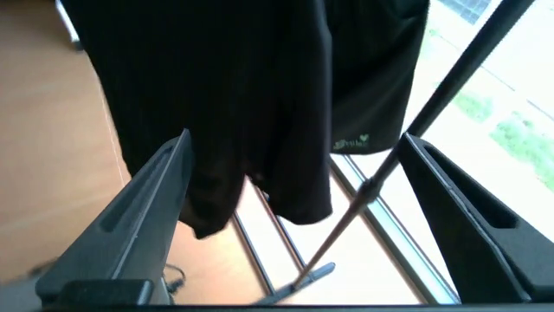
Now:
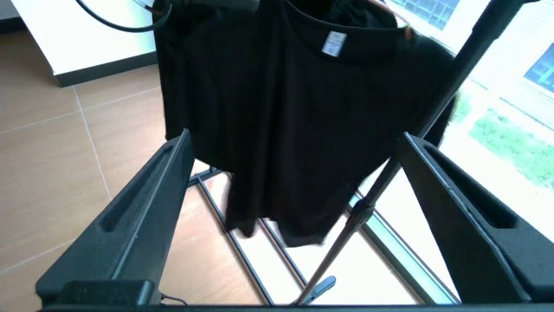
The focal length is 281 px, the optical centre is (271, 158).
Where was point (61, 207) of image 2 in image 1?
[71, 170]
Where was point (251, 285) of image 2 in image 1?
[250, 263]
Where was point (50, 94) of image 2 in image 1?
[67, 58]
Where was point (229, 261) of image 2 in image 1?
[230, 239]
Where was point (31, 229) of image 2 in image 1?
[42, 188]
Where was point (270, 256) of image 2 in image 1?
[271, 235]
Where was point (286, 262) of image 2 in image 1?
[286, 245]
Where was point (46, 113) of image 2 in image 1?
[63, 77]
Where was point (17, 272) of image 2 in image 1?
[27, 227]
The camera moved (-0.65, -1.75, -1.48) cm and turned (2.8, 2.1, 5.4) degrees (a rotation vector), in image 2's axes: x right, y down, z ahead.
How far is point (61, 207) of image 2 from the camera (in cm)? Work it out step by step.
Same point in image 1: (71, 170)
Lens distortion: small
With the camera's turn undone = (71, 170) rotated by (-2.8, -2.1, -5.4) degrees = (57, 204)
Disparity in x = 57 - 61 = -4 px, too small to triangulate
Depth ≈ 124.5 cm
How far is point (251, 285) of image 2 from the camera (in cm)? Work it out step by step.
Same point in image 1: (250, 263)
Lens distortion: small
With the camera's turn undone = (250, 263) rotated by (-2.8, -2.1, -5.4) degrees = (250, 281)
Disparity in y = 281 - 285 = -4 px, too small to triangulate
Depth ≈ 113.0 cm
